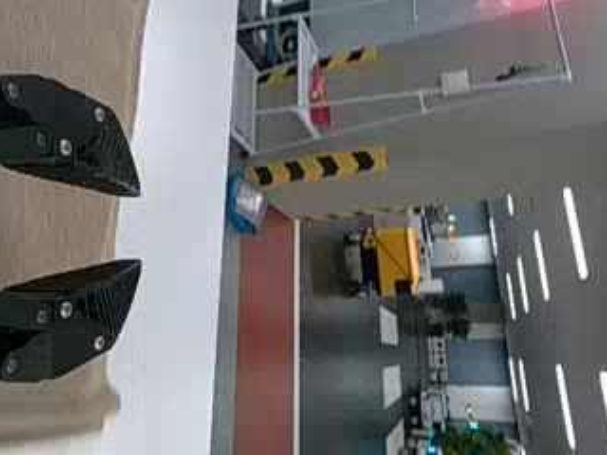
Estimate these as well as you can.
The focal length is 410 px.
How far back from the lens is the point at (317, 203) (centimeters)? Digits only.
269
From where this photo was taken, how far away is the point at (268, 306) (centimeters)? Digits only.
265
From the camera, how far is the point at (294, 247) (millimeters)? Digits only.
3200
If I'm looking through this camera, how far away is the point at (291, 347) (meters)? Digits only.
2.94
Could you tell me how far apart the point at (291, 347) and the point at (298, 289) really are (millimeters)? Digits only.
459
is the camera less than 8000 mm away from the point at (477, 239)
Nope
